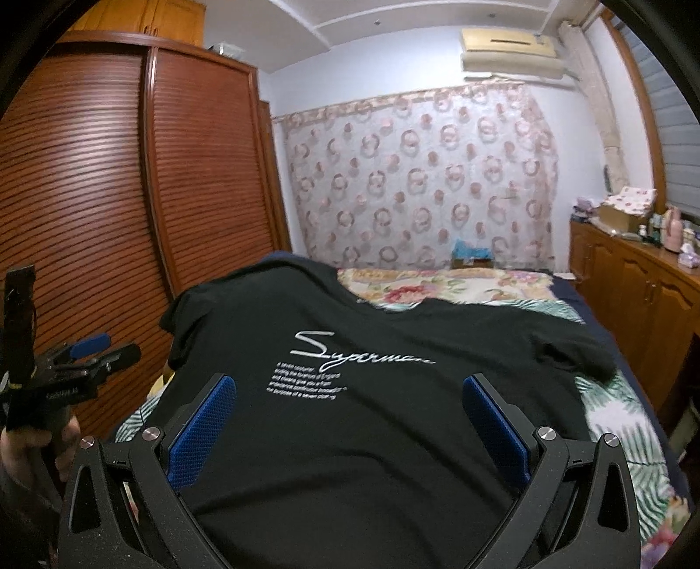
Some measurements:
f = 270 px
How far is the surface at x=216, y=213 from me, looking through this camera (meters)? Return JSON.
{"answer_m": 1.02}
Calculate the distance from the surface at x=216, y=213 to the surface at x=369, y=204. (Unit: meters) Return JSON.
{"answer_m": 1.36}
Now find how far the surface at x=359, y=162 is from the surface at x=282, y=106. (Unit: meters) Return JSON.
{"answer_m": 0.96}
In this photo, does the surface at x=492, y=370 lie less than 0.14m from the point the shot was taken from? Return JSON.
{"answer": false}
